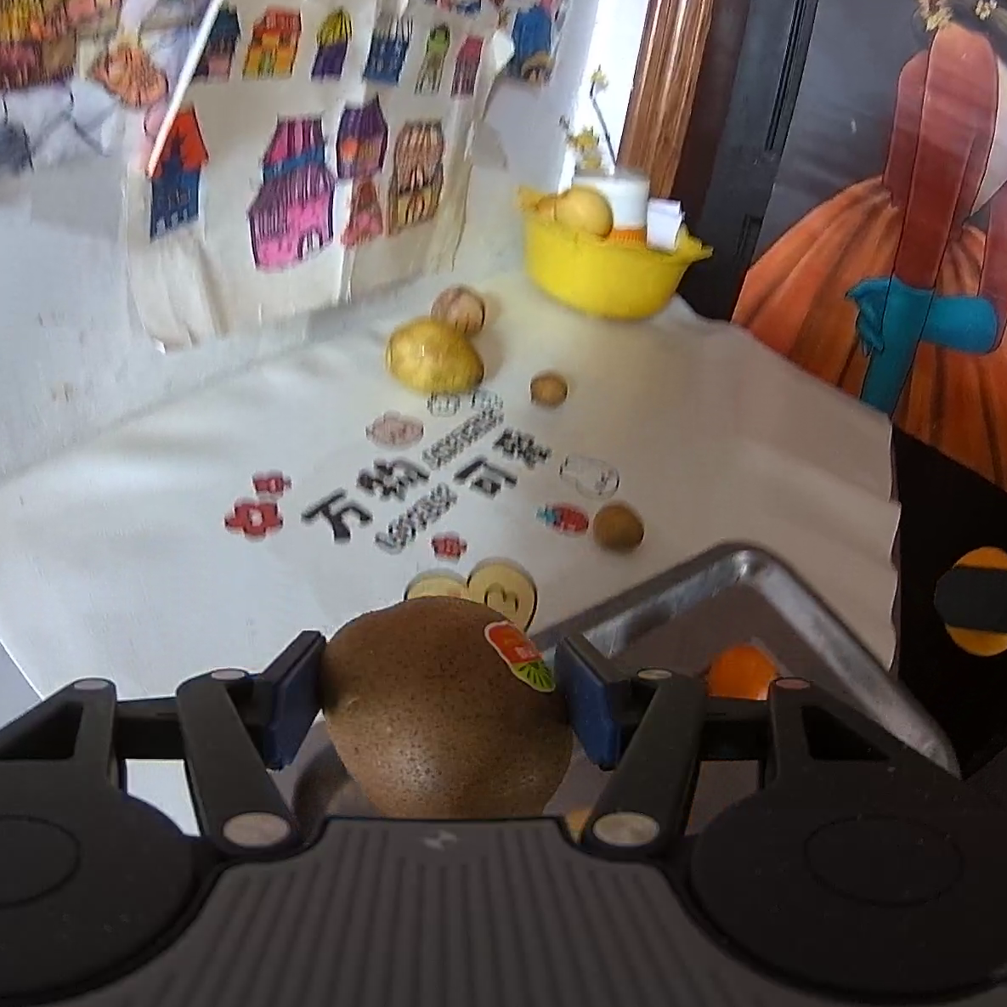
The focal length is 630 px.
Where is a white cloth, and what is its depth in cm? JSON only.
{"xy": [733, 432], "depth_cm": 49.5}
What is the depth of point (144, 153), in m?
0.29
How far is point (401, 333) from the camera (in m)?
0.44
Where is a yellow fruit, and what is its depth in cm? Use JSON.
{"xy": [433, 356], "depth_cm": 43.3}
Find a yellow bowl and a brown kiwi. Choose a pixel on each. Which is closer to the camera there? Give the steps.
Yellow bowl: at (610, 275), depth ~ 58.1 cm
Brown kiwi: at (446, 713), depth ~ 12.0 cm
Compare the depths: 12.0 < 58.1
Answer: brown kiwi
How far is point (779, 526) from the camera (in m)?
0.40
